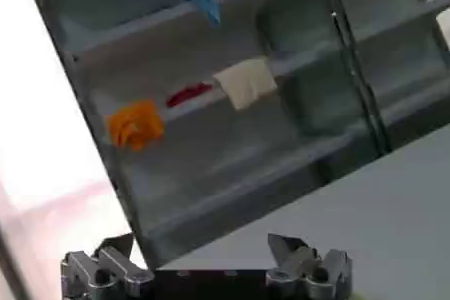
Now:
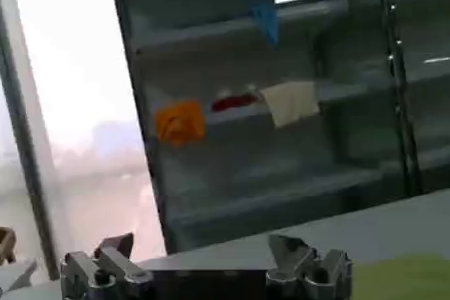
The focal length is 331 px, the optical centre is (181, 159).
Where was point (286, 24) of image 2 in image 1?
[226, 2]
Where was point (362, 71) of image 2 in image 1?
[310, 38]
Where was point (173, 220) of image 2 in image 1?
[149, 230]
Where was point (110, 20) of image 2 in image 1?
[40, 31]
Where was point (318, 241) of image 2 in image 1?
[312, 220]
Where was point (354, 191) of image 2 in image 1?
[325, 161]
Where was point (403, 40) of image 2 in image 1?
[343, 0]
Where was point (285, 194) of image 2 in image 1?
[260, 178]
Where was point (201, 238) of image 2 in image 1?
[183, 242]
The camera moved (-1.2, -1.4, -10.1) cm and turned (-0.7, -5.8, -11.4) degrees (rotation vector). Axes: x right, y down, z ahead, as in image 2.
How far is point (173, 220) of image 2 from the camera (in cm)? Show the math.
Match in image 1: (149, 230)
Lens distortion: small
Without the rotation = (149, 230) rotated by (0.7, 5.8, 11.4) degrees = (170, 221)
Parallax in x = 170 - 173 = -3 px, too small to triangulate
Depth by eye ~ 128.9 cm
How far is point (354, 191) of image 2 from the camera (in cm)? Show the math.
Match in image 1: (325, 161)
Lens distortion: small
Without the rotation = (325, 161) rotated by (0.7, 5.8, 11.4) degrees = (363, 190)
Parallax in x = 363 - 354 = 9 px, too small to triangulate
Depth by eye ~ 166.2 cm
